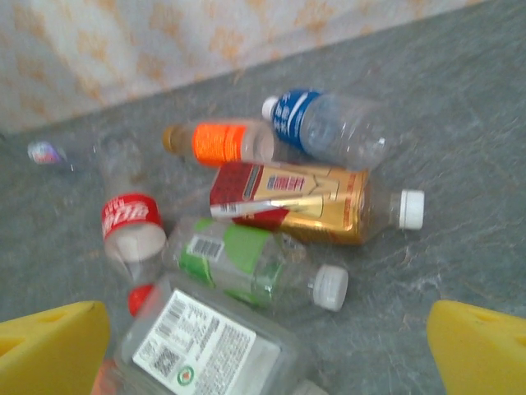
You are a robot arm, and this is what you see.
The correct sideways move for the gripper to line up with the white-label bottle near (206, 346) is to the left.
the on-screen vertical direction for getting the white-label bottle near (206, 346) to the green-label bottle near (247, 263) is up
